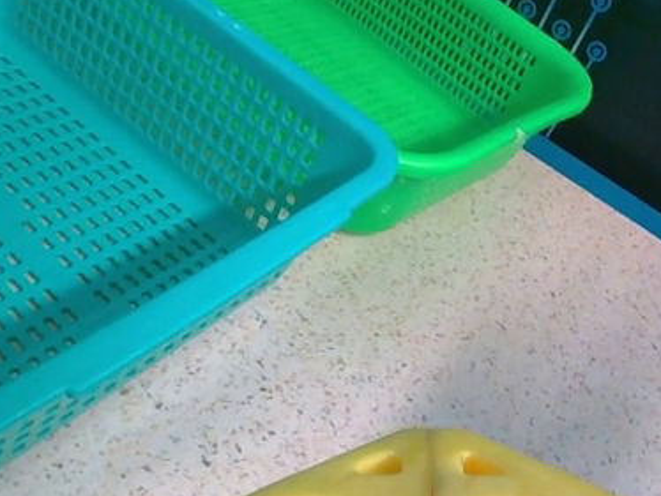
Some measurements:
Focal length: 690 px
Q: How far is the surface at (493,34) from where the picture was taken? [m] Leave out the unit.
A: 0.550
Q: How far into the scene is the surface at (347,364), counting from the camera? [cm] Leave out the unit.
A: 38.7
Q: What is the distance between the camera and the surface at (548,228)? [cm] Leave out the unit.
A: 51.9
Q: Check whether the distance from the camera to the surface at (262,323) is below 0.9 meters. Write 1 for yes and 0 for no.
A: 1
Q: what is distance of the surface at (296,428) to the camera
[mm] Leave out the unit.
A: 352
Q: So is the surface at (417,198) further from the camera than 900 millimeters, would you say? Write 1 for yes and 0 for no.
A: 0
